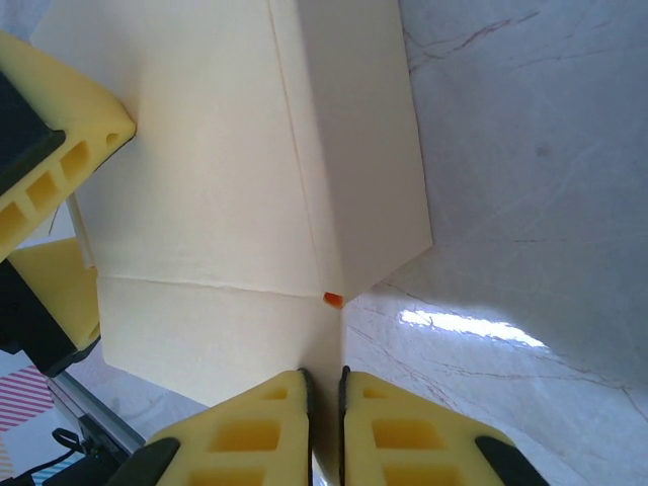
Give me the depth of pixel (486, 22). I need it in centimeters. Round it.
9
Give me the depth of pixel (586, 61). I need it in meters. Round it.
0.08
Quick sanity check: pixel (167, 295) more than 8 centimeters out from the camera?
Yes.
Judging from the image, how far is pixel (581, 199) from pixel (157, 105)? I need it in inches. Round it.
4
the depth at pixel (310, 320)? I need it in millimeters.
85
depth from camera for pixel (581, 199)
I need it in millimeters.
83
